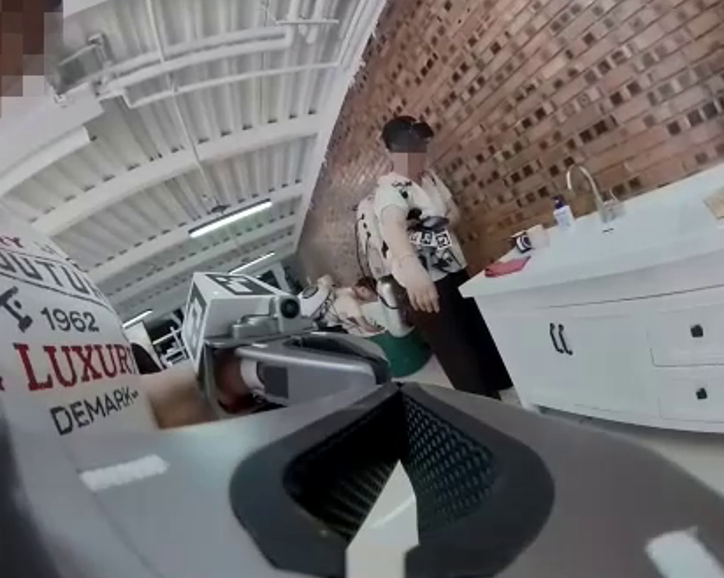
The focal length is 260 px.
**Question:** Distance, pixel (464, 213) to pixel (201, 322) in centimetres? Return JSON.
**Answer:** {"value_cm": 166.2}

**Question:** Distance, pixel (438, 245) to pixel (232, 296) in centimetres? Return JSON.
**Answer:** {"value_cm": 98.9}

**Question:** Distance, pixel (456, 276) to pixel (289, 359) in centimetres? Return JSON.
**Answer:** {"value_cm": 110.7}

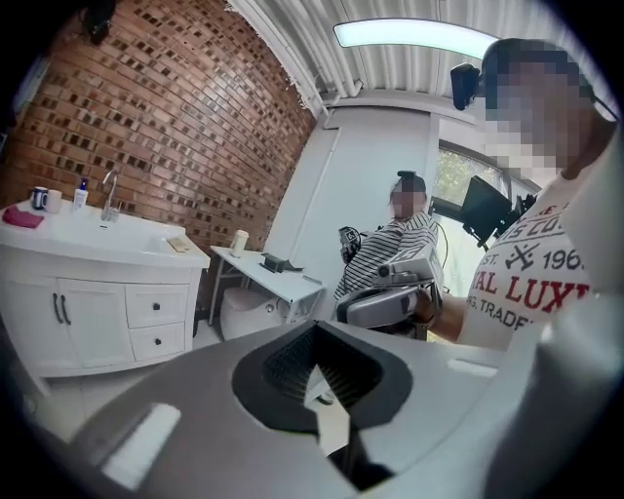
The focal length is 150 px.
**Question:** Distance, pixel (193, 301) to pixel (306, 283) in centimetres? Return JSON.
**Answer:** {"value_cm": 72.0}

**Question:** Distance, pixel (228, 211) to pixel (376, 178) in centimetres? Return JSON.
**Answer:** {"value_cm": 142.7}

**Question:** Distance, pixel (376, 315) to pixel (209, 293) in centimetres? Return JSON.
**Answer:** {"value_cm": 154.8}

